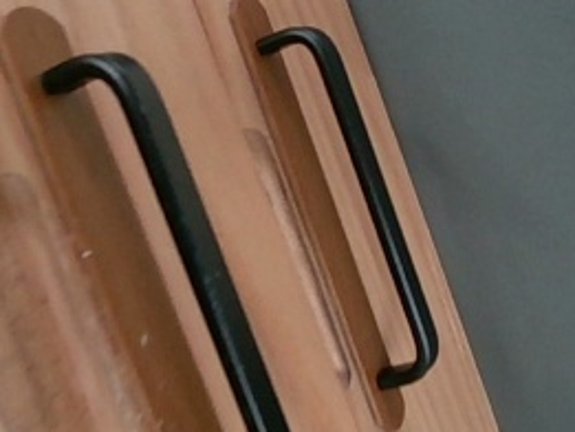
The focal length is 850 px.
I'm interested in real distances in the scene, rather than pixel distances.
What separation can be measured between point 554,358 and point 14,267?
0.352m

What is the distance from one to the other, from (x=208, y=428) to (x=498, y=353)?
11.08 inches

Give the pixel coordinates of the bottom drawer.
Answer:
(349,188)

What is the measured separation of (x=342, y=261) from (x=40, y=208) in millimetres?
184

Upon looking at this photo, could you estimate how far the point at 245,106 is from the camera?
0.365 meters

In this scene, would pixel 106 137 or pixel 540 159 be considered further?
pixel 540 159

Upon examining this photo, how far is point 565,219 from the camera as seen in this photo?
46.9 centimetres

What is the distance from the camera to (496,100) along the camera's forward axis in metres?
0.471

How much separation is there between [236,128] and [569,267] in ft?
0.734

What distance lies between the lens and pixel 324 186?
0.400 metres

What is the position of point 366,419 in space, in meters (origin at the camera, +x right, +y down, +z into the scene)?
(0.035, 0.090, 0.378)

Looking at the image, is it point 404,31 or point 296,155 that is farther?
point 404,31

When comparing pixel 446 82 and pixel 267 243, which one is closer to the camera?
pixel 267 243

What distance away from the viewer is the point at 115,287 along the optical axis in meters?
0.251

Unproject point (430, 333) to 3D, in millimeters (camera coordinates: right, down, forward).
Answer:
(63, 53, 381)

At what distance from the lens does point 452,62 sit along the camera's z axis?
0.477 metres

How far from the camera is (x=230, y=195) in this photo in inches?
13.06

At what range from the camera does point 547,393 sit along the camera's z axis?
19.56 inches
